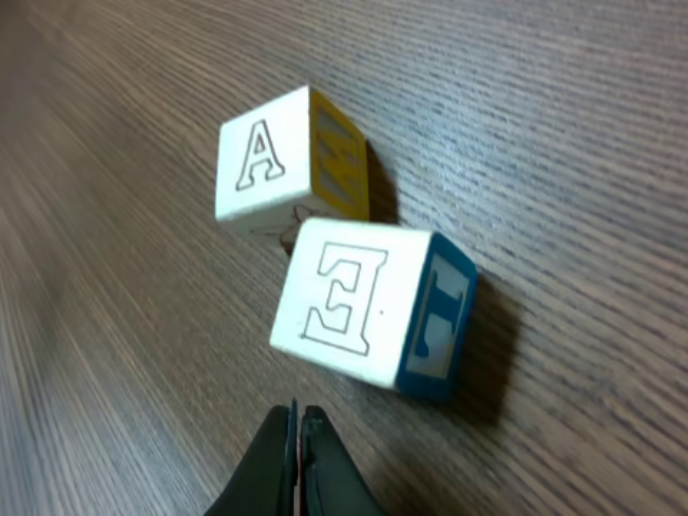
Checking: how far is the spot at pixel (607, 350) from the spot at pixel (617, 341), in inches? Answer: 0.1 inches
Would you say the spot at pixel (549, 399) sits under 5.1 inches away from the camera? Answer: yes
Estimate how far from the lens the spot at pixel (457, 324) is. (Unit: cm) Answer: 10.5 centimeters
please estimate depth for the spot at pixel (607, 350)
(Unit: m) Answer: 0.095 meters
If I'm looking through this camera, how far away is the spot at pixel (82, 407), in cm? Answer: 17.7 centimeters
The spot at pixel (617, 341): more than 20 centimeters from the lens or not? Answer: no
